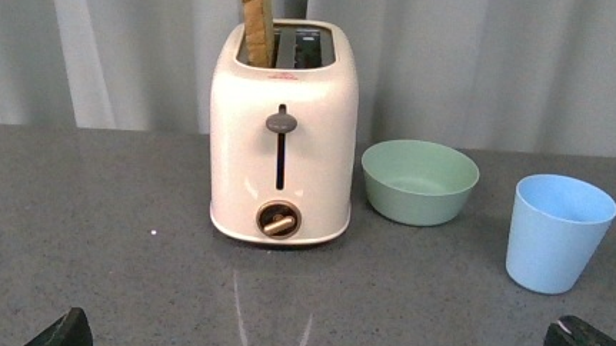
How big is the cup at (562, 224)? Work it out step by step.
True size ≈ 10.4 cm
Endpoints: (551, 293), (570, 177)
Size in pixels = √((570 - 551)² + (293 - 177)²) = 118 px
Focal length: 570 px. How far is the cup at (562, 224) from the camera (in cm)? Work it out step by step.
Distance = focal length × true size / size in pixels = 570 × 10.4 / 118 = 50.2 cm
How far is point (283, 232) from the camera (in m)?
0.510
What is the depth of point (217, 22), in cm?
66.0
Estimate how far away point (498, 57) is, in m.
0.679
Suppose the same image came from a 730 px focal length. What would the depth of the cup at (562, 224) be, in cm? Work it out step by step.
Distance = focal length × true size / size in pixels = 730 × 10.4 / 118 = 64.3 cm
